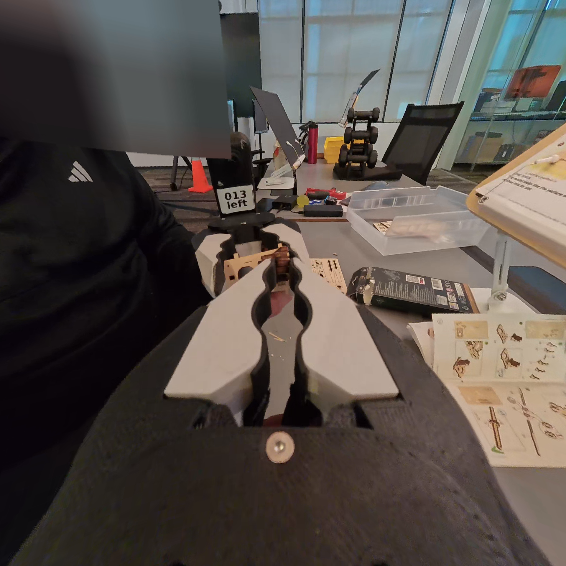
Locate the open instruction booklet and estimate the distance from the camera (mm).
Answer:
(505,383), 299 mm

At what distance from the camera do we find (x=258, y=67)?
9.508ft

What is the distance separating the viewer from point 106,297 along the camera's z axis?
10.96 inches

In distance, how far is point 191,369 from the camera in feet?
0.228

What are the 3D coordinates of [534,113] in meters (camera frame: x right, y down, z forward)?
(4.203, -2.833, 3.972)

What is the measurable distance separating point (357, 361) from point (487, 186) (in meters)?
0.464

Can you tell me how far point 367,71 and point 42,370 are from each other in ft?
18.567

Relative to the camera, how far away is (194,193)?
355.6 centimetres

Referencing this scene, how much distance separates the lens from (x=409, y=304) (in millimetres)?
401

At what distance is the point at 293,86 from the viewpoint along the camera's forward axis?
4.249 meters

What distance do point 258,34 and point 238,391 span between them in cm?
395.8

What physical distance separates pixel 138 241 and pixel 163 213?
75 mm

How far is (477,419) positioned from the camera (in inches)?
10.52

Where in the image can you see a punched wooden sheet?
(329,272)

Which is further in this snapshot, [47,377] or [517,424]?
[517,424]

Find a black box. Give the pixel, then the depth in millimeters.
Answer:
(410,289), 421 millimeters

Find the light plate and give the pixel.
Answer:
[242, 268]

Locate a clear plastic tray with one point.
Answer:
(413,220)

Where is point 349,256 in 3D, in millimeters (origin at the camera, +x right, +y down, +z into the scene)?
(161, -63, 577)

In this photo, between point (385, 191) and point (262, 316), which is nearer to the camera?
point (262, 316)

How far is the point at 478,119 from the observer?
4161mm

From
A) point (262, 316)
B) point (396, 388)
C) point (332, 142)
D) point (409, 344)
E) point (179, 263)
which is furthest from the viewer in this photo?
point (332, 142)
